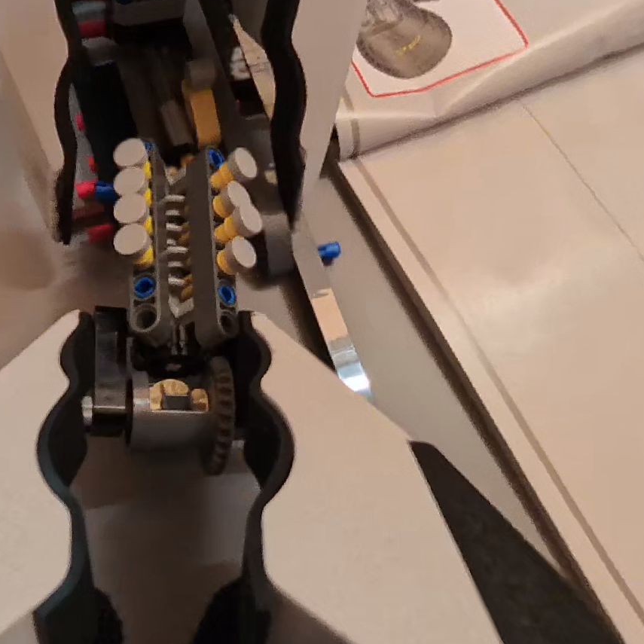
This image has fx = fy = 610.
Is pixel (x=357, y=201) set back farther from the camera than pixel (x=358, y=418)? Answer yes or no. Yes.
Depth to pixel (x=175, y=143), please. Approximately 18.7 cm.
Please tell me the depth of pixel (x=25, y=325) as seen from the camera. Approximately 16.7 cm.
